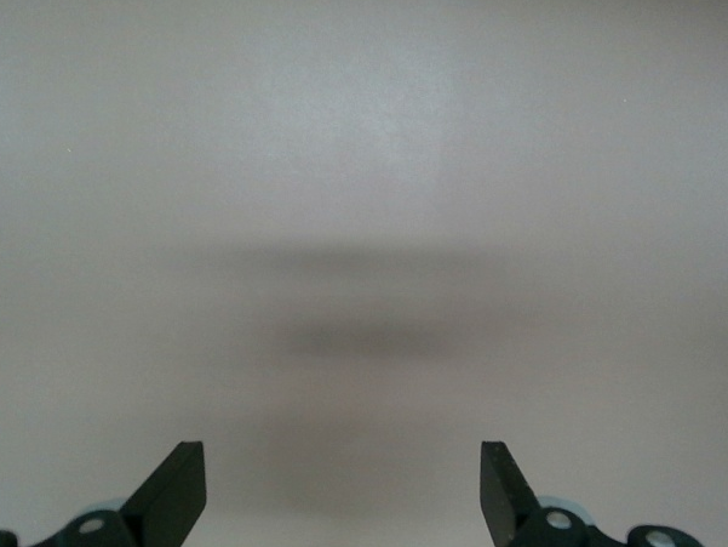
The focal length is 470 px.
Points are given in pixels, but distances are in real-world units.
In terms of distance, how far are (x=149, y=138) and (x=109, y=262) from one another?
0.456 feet

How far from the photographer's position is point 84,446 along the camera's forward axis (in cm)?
55.1

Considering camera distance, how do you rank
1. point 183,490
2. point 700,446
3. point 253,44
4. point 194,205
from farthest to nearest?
1. point 700,446
2. point 194,205
3. point 253,44
4. point 183,490

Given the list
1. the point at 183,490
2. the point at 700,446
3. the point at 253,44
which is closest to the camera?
the point at 183,490

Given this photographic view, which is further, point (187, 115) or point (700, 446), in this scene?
point (700, 446)

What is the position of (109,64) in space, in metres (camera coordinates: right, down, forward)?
(-0.251, -0.206, 0.464)

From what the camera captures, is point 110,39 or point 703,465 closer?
point 110,39

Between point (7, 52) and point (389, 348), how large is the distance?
1.589 ft

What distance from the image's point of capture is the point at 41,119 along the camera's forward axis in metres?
0.476

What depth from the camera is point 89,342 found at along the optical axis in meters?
0.524

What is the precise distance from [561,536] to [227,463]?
52.7 cm

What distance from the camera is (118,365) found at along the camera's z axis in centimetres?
53.0

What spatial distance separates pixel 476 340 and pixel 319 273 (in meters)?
0.189

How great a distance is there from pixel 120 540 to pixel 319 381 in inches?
17.18

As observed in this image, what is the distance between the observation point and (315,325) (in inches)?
20.40

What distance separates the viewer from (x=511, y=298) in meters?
0.510

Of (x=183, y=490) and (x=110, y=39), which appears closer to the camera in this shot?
(x=183, y=490)

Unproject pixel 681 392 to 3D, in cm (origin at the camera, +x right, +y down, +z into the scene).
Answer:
(36.6, 13.7, 53.0)

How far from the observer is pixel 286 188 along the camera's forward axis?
1.600 ft

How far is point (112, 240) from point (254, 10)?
0.909 ft

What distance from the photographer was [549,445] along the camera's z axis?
54.6 cm

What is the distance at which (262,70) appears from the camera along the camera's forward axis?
46.4cm

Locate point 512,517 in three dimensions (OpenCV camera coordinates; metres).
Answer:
(0.037, 0.060, 0.114)
